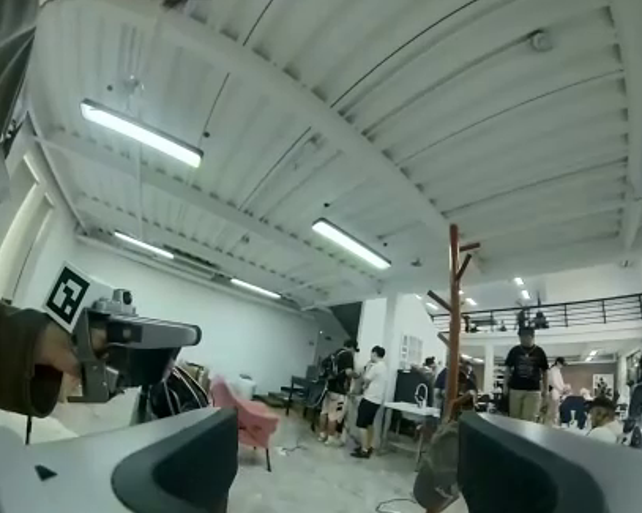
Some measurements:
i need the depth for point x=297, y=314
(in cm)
572.5
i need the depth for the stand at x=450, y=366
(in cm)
58.2
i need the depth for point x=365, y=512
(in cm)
129.0
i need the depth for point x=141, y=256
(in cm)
451.2
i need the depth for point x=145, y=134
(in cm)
168.3
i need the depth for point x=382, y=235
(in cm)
304.1
